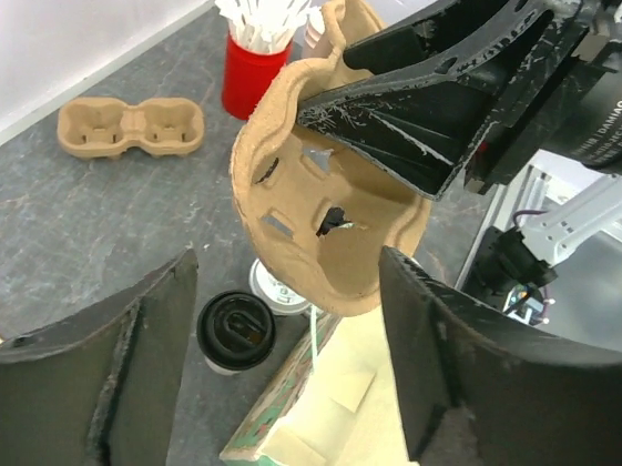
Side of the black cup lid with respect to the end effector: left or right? left
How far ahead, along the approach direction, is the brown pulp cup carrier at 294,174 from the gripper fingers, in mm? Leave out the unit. 76
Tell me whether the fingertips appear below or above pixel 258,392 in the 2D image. above
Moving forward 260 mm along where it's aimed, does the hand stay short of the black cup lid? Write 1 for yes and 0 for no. 0
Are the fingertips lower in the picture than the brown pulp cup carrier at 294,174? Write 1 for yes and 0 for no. 1
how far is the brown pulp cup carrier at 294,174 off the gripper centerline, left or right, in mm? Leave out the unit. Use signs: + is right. 3
